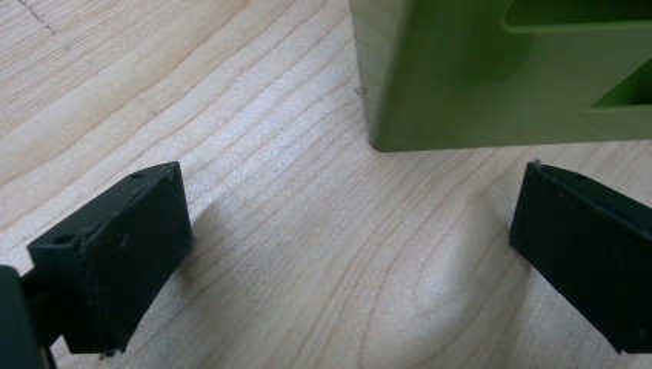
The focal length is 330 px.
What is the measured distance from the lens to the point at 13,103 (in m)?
0.111

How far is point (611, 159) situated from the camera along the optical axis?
103mm

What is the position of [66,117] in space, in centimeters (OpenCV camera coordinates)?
(-8.6, -2.2, 10.9)

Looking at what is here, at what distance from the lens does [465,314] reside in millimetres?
86

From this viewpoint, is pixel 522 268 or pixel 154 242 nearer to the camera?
pixel 154 242

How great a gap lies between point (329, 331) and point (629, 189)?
9.8 centimetres

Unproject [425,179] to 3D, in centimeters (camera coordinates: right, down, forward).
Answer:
(3.0, -0.2, 10.0)

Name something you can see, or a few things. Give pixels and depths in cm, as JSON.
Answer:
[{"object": "green box", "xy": [492, 69], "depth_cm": 6.8}]

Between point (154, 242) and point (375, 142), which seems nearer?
point (154, 242)

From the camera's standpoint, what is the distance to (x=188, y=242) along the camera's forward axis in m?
0.089

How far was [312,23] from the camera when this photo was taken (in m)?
0.124

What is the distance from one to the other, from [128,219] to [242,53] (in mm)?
79

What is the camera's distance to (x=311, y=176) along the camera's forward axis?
101mm

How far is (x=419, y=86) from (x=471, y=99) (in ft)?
0.049

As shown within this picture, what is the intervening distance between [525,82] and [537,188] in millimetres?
24

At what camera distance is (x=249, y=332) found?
84 mm

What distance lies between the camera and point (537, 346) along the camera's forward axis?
83 mm

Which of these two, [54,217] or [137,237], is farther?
[54,217]
